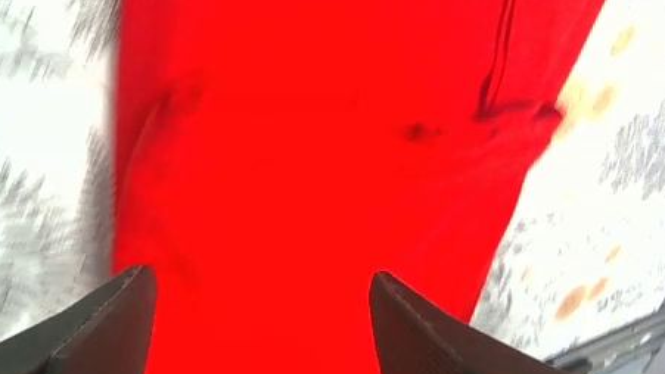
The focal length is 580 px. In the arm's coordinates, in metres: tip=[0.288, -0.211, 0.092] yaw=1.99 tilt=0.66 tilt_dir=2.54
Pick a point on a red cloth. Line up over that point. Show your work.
Red cloth: pixel (325, 6)
Where the gripper would land: (154, 182)
Error right in the picture ≈ 0.068 m
Error up in the picture ≈ 0.050 m
Picture right, in the arm's axes = (cos(yaw), sin(yaw)) = (cos(1.99), sin(1.99)) = (-0.407, 0.913)
Picture up, in the arm's axes = (-sin(yaw), cos(yaw)) = (-0.913, -0.407)
Move = error right * picture right + error up * picture up = 0.068 * (-0.407, 0.913) + 0.050 * (-0.913, -0.407) = (-0.073, 0.042) m
Goal = tip + move = (0.288, -0.211) + (-0.073, 0.042) = (0.215, -0.169) m
Length of the move = sqrt((-0.073)^2 + 0.042^2) = 0.084 m
Lined up already (within 0.02 m)? 0.084 >= 0.02, so no
